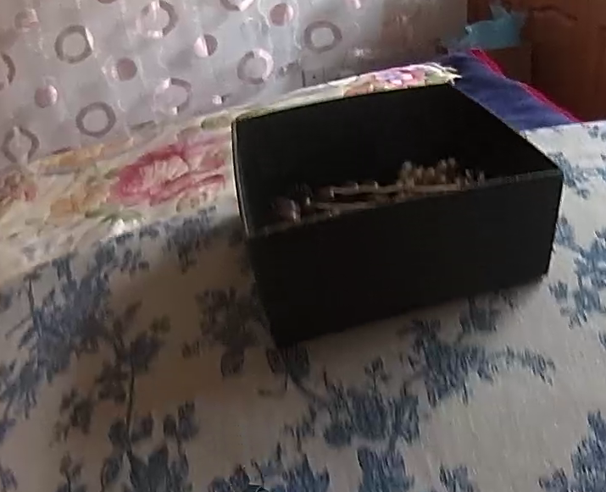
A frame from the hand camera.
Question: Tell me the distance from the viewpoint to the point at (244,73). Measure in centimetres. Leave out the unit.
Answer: 203.9

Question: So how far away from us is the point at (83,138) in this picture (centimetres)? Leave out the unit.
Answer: 195.8

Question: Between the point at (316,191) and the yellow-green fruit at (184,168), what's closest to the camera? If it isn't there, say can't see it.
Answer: can't see it

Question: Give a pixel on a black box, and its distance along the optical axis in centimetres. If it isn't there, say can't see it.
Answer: (393,218), 18.8 cm

